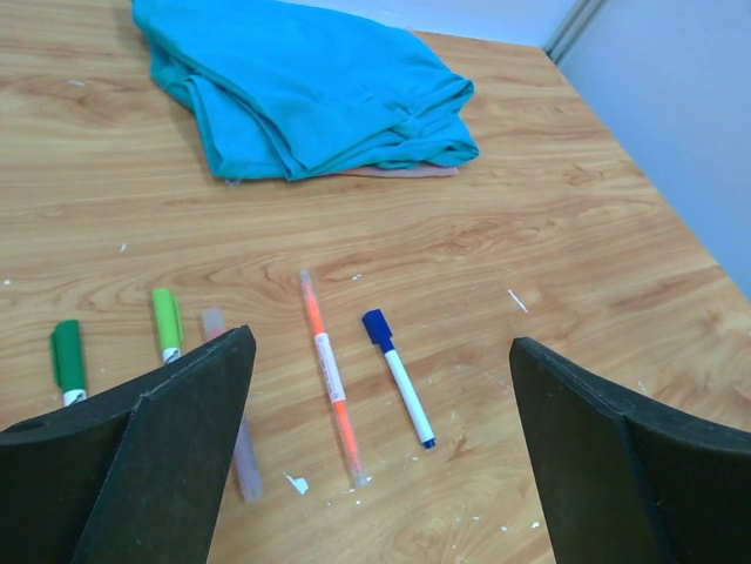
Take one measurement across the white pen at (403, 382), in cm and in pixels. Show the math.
True span ≈ 10.4 cm
Opposite edges: (369, 311), (434, 445)
Apparent span = √((434 - 369)² + (445 - 311)²) = 149 px
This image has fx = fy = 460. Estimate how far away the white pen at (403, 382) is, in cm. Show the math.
Depth = focal length · true span / apparent span = 460 · 10.4 / 149 = 32.1 cm
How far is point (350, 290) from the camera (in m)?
0.354
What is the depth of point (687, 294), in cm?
53.9
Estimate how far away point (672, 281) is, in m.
0.541
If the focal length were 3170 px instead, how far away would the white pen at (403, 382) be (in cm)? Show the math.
Depth = focal length · true span / apparent span = 3170 · 10.4 / 149 = 221.3 cm
